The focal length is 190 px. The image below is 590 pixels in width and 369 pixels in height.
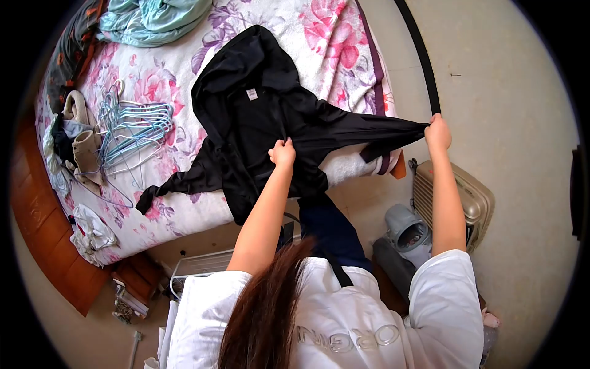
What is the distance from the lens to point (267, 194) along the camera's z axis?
37.0 centimetres

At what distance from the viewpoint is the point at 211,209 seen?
1.948 ft

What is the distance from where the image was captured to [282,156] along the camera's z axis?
0.430 m

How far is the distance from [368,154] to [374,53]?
0.994 ft

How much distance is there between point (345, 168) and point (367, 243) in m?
1.116

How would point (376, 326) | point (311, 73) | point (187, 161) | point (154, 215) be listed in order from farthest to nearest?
1. point (154, 215)
2. point (187, 161)
3. point (311, 73)
4. point (376, 326)

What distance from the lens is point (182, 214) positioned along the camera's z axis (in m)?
0.596

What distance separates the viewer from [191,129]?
0.456 meters

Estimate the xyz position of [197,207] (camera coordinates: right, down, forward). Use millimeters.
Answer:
(-340, 51, 582)

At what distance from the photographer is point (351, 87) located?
1.378ft

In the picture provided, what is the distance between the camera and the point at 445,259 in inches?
8.64

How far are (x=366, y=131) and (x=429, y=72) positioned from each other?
3.145 feet

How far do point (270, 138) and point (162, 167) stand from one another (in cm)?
37.9

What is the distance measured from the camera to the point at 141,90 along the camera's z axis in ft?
1.211

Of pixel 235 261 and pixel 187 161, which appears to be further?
pixel 187 161

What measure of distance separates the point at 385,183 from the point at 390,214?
0.237 meters

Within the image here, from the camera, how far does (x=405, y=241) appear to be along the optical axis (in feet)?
3.950

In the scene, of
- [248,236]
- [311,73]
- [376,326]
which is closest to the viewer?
[376,326]

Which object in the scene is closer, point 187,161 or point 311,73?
point 311,73

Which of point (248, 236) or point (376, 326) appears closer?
point (376, 326)

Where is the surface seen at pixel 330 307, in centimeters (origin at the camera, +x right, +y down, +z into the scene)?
(5.1, 17.4, 24.4)

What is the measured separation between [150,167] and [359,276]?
71.0 centimetres

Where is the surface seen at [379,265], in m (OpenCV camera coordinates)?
(0.647, 0.571, 1.293)
